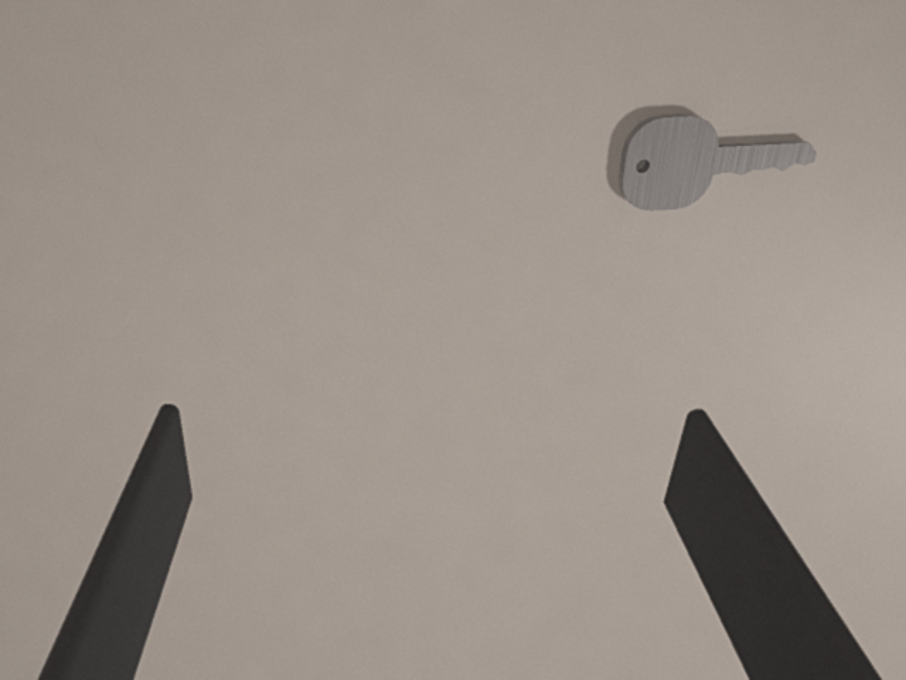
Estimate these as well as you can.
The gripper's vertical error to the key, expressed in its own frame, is 22 millimetres up.
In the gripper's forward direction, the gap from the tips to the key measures 106 millimetres.
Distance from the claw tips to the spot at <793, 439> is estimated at 200 millimetres.
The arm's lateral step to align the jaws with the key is 81 millimetres to the right.
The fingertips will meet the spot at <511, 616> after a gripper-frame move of 45 millimetres to the right, 167 millimetres down and 102 millimetres forward.
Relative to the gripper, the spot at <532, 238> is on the right.
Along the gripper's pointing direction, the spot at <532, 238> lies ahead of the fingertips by 106 millimetres.
